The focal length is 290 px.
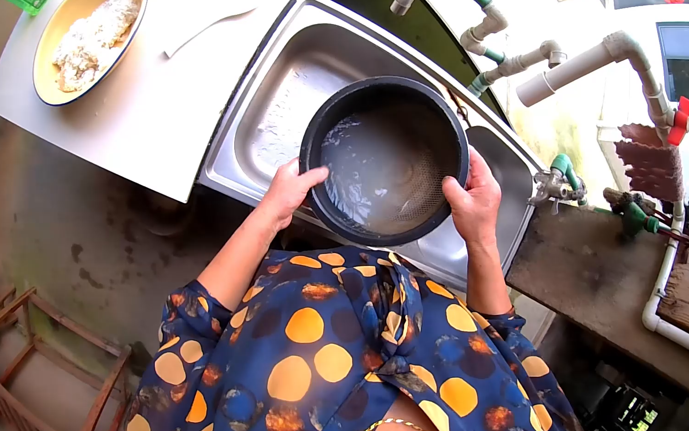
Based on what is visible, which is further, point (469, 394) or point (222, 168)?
point (222, 168)

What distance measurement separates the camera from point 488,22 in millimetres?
322

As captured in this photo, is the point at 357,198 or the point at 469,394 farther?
the point at 357,198

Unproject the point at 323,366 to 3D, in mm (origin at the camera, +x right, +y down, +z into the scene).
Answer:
(-16, 104, 176)

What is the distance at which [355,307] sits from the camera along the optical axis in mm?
226

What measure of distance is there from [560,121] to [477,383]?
2775 millimetres

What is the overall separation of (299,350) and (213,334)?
155 millimetres

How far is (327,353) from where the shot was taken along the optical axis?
0.18m

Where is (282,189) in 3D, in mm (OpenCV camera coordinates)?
(-81, -34, 365)

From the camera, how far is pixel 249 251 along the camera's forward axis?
1.125 ft

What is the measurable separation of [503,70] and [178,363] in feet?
2.18

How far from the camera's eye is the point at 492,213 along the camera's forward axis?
299mm

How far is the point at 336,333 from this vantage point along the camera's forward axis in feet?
0.66

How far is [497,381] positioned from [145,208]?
1203 mm

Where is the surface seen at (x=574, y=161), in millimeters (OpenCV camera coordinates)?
(2346, -591, 2166)

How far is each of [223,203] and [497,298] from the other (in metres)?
0.94

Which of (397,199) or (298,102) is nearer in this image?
(397,199)

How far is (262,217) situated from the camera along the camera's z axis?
351 millimetres

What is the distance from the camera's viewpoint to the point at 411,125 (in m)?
0.47

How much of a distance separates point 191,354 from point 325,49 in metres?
0.65

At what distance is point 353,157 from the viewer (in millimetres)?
473

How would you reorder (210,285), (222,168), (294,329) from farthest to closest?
(222,168), (210,285), (294,329)

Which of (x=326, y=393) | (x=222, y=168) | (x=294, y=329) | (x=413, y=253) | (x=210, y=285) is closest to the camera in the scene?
(x=326, y=393)
